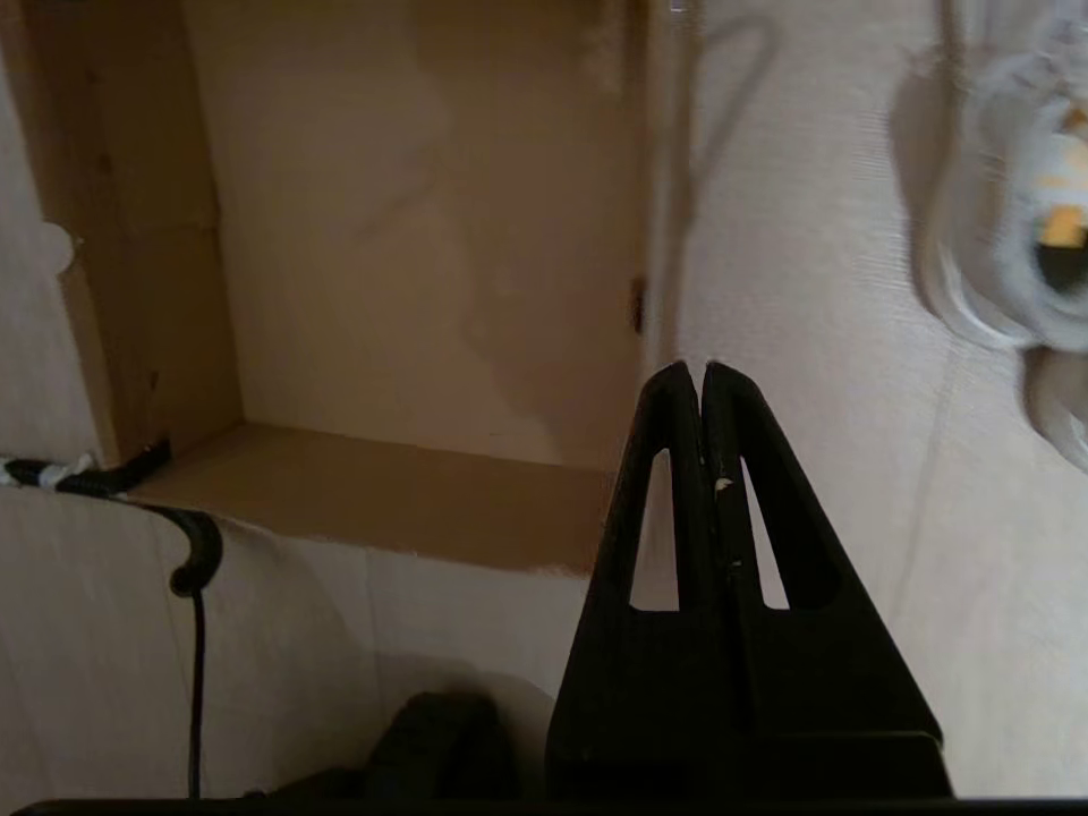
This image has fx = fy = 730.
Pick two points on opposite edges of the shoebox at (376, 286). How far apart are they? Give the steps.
Real size: about 33.6 cm
Endpoints: (61, 286), (647, 286)
Apparent size = 647 - 61 = 586 px
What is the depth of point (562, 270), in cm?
47.4
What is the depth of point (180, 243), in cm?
47.5
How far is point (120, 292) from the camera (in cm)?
43.9
